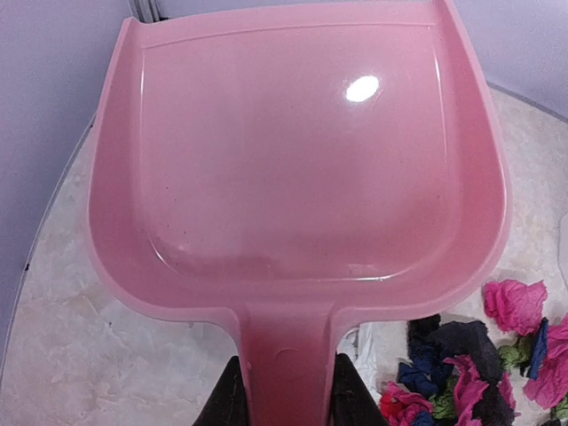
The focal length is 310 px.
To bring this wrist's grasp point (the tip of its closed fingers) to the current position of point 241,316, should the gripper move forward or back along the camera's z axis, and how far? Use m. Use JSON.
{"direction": "back", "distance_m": 0.023}

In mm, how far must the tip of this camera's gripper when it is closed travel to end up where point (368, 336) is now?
173

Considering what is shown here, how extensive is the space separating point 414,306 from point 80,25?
0.46 metres

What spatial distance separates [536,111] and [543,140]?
6.3 centimetres

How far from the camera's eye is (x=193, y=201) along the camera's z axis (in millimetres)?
119

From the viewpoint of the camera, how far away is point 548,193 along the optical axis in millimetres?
312

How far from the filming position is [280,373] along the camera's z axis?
0.234 feet

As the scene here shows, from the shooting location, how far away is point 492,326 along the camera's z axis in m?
0.25

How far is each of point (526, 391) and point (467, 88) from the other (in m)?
0.32

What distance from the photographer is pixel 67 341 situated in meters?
0.23

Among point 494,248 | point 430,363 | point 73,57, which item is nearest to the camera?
point 494,248

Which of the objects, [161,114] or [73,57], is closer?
[161,114]

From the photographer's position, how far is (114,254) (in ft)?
0.32

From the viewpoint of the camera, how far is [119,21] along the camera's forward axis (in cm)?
36.9

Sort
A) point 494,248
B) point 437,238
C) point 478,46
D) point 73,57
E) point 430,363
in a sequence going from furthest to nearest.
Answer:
point 478,46, point 73,57, point 430,363, point 437,238, point 494,248

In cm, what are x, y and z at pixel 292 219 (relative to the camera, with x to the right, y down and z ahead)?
(0.3, 0.2, 11.6)

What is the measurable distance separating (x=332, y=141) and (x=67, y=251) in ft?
0.95

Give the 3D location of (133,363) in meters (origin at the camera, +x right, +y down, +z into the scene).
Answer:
(-0.131, 0.129, 0.228)

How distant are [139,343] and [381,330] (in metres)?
0.21

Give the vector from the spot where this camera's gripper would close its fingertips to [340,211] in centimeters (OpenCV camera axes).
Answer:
(1.9, -5.1, 2.0)

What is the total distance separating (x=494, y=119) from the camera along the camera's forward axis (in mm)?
83

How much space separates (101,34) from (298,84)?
404 mm

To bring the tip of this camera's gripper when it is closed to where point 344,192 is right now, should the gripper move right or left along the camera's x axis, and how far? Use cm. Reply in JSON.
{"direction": "right", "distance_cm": 2.1}

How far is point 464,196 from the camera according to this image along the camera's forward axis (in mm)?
102

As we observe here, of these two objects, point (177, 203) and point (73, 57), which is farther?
point (73, 57)

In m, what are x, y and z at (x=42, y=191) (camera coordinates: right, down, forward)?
(-0.305, -0.028, 0.312)

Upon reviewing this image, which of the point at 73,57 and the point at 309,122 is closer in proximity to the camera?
the point at 309,122
